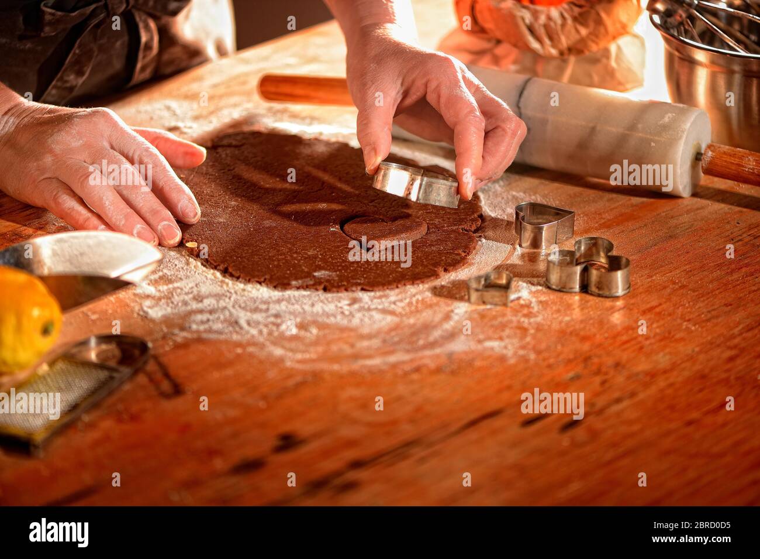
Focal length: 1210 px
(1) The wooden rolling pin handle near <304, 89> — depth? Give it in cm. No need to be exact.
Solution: 111cm
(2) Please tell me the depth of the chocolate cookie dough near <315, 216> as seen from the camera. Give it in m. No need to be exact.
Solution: 0.92m
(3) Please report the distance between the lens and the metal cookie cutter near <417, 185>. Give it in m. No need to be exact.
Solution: 0.91m
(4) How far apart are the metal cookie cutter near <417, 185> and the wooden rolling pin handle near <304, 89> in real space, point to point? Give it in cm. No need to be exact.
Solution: 24cm
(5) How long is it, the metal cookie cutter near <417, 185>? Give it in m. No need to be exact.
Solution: 0.06m
